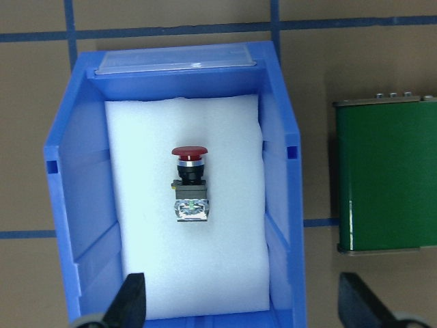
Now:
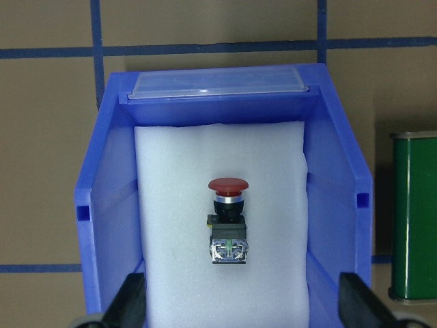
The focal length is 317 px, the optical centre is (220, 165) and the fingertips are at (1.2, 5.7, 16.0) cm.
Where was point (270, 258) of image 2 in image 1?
[232, 218]
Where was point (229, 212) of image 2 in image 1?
[190, 175]
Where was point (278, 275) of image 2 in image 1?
[240, 233]
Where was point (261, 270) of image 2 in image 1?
[223, 229]
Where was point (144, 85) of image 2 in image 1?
[110, 62]
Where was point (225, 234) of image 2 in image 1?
[187, 194]
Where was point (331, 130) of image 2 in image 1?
[273, 97]
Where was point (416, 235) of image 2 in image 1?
[357, 194]
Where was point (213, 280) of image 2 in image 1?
[181, 239]
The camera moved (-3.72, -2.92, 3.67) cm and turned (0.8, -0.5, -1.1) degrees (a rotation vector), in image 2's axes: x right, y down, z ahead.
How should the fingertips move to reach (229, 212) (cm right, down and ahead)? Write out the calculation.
Match in image 1: (190, 175)
Lens distortion: small
Corrected for the turn = (190, 175) rotated by (-0.8, 0.5, 1.1) degrees = (193, 179)
Disparity in x = 193 - 229 = -36 px
Pixels from centre = 193 - 220 = -27 px
Depth = (focal length · move right - pixels from centre · move ahead) / disparity = (317 · (-3.72) - (-27) · 3.67) / (-36) = (-1179.24 - (-99.09)) / (-36) = -1080.15 / (-36) = 30.0 cm
Right of the camera = (x - centre x) · depth / focal length = (229 - 220) · 30.0 / 317 = 0.9 cm
Down from the camera = (y - centre y) · depth / focal length = (212 - 165) · 30.0 / 317 = 4.4 cm
From the fingertips = (right, down, depth) - fingertips = (0.9, 4.4, 30.0) - (1.2, 5.7, 16.0) = (-0.3, -1.3, 14.0) cm
Between the fingers? no
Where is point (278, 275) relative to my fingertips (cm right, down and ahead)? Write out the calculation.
Match in image 1: (240, 233)
Lens distortion: small
Corrected for the turn = (240, 233) rotated by (-0.8, 0.5, 1.1) degrees = (241, 238)
Disparity in x = 241 - 278 = -37 px
Pixels from centre = 241 - 220 = 21 px
Depth = (focal length · move right - pixels from centre · move ahead) / disparity = (317 · (-3.72) - 21 · 3.67) / (-37) = (-1179.24 - 77.07) / (-37) = -1256.31 / (-37) = 34.0 cm
Right of the camera = (x - centre x) · depth / focal length = (278 - 220) · 34.0 / 317 = 6.2 cm
Down from the camera = (y - centre y) · depth / focal length = (275 - 165) · 34.0 / 317 = 11.8 cm
From the fingertips = (right, down, depth) - fingertips = (6.2, 11.8, 34.0) - (1.2, 5.7, 16.0) = (5.0, 6.1, 18.0) cm
Between the fingers? no
